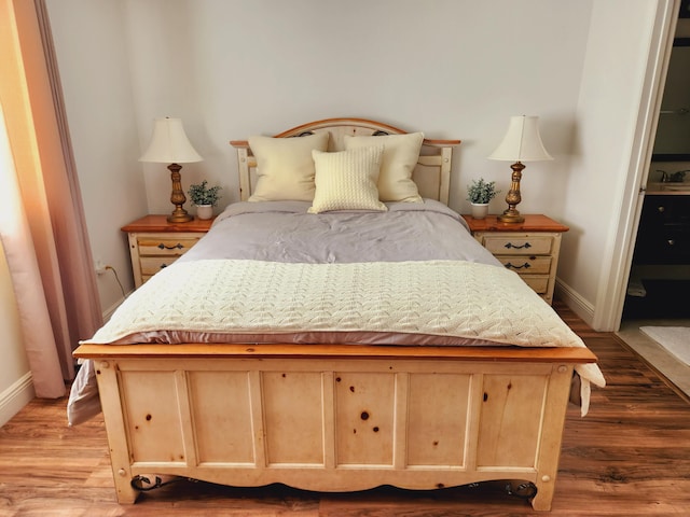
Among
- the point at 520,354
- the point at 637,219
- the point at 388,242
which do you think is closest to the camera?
the point at 520,354

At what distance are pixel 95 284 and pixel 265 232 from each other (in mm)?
947

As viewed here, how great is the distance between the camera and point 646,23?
2.44m

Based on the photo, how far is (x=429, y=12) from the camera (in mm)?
3070

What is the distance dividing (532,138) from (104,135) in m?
2.63

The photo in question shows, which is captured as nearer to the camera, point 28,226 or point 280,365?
point 280,365

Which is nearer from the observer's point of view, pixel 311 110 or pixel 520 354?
pixel 520 354

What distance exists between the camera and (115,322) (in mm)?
1446

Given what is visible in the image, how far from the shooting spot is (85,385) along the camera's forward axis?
1481 millimetres

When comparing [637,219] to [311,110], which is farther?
[311,110]

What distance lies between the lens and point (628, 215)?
106 inches

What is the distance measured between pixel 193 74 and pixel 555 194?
2.70 m

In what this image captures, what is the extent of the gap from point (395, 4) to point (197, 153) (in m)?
1.65

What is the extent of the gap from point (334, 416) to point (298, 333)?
0.31 meters

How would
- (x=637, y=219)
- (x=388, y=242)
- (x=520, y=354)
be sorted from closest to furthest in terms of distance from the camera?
1. (x=520, y=354)
2. (x=388, y=242)
3. (x=637, y=219)

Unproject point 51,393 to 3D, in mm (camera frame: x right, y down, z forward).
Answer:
(-1368, 630, 2164)

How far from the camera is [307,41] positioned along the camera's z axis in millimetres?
3129

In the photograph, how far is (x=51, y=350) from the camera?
6.93 feet

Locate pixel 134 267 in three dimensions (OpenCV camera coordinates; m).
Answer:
(-1.36, 0.06, 3.00)

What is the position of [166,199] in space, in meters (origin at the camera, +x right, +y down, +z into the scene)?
(-1.31, -0.43, 3.41)

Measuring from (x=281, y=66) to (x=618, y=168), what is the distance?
2217 millimetres

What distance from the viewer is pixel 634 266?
3.54 meters

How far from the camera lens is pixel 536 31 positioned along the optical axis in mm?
3104
